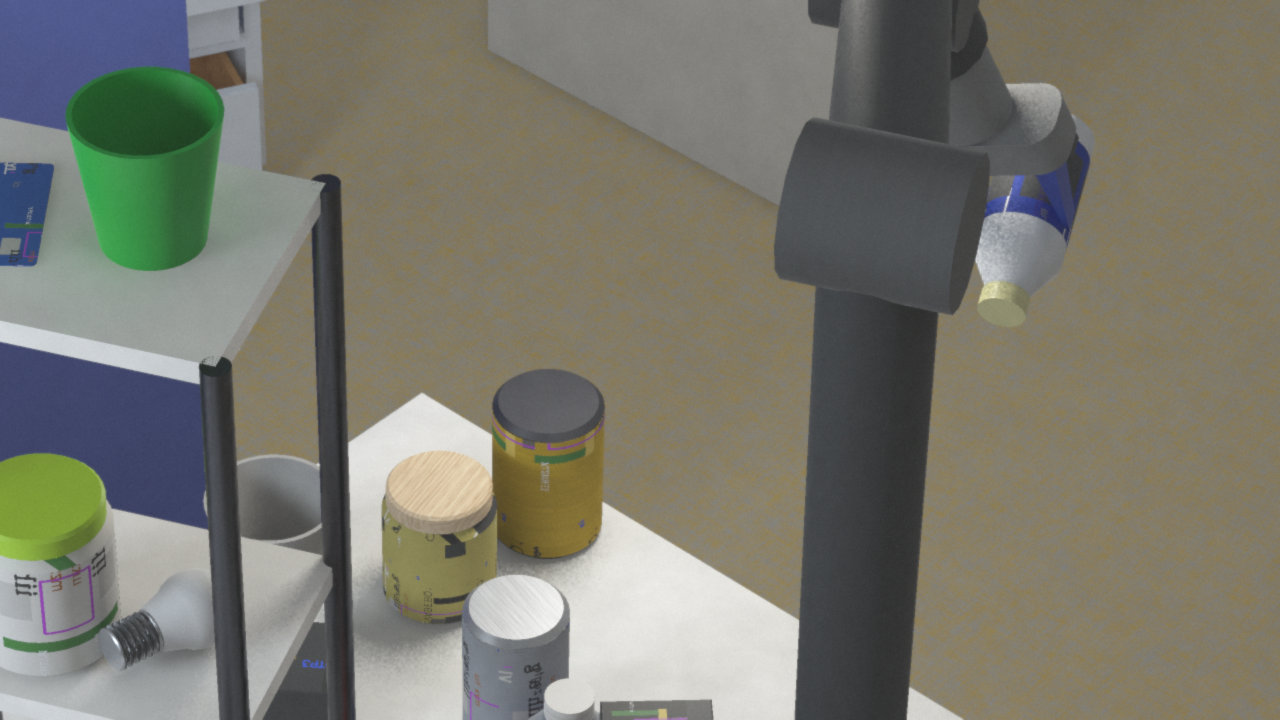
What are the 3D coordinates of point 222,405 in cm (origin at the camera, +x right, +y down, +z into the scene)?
(-20.5, 2.2, 193.5)

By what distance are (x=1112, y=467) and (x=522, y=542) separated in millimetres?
1318

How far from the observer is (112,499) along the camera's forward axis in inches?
115.62

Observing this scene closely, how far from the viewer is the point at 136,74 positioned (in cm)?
198.5

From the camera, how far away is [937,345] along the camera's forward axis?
3.959 metres

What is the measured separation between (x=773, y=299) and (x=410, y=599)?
1493 mm

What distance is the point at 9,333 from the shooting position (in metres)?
1.955

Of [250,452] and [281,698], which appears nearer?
[281,698]

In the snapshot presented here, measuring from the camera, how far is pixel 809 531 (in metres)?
2.052

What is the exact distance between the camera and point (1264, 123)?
4.268m

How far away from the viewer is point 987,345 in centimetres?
396.1

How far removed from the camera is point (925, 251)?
1.875 metres

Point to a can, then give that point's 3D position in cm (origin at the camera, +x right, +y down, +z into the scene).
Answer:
(548, 462), at (-6.0, 6.7, 256.8)

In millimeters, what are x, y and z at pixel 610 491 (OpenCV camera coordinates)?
(-28, 126, 3775)

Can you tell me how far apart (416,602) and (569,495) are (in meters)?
0.124

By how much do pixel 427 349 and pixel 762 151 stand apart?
43.1cm

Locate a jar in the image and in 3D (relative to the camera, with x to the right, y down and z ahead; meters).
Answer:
(437, 534), at (-0.130, 0.112, 2.525)

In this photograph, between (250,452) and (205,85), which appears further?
(250,452)

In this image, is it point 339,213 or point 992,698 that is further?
point 992,698
